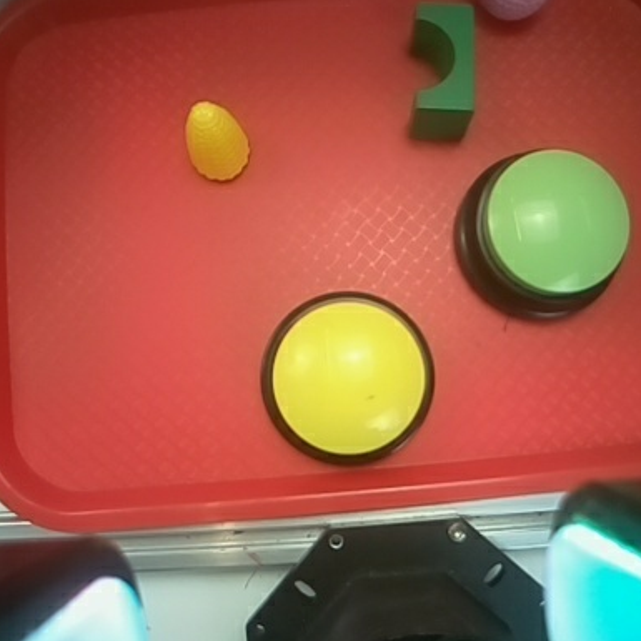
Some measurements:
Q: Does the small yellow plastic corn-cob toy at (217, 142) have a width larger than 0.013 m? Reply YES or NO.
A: YES.
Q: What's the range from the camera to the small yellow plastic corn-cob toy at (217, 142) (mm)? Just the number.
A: 266
